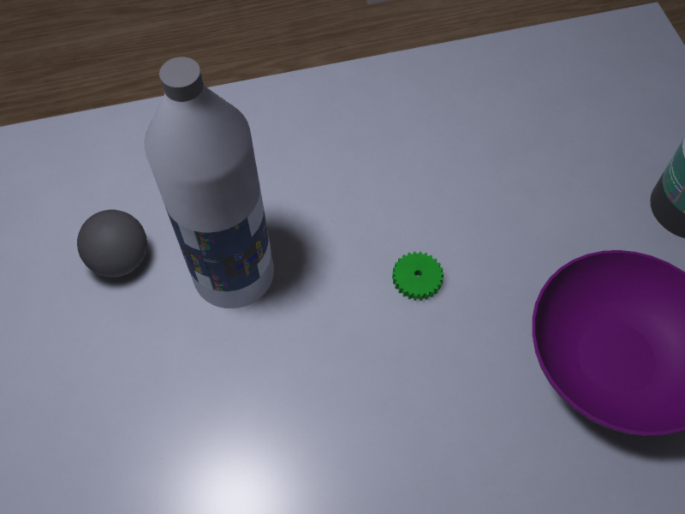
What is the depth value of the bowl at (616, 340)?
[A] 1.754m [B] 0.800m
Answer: B
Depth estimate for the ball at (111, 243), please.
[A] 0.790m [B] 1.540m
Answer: A
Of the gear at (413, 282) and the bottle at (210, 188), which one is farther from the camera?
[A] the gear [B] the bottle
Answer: A
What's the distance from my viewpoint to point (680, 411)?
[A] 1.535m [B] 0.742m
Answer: B
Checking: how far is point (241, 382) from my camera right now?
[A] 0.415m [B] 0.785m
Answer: B
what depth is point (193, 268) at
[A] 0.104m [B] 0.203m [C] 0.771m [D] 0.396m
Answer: C
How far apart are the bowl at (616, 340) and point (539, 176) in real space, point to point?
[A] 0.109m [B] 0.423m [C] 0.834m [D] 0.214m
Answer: D
